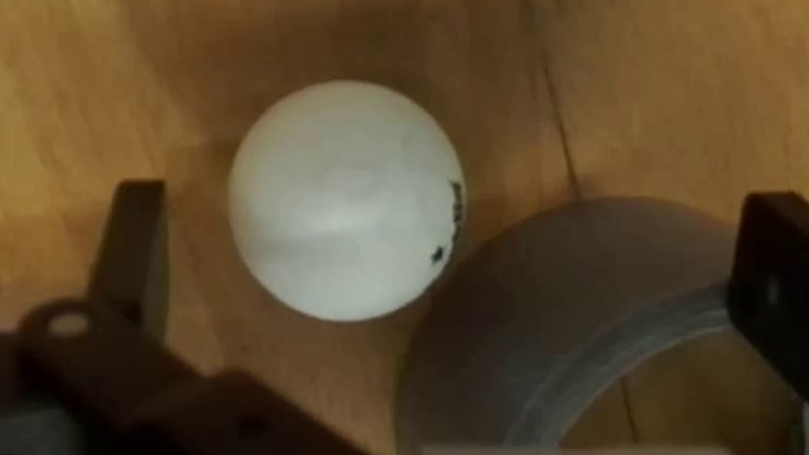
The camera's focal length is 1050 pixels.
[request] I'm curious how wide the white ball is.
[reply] The white ball: about 3.8 centimetres.
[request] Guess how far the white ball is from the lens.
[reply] The white ball sits about 15.9 centimetres away.
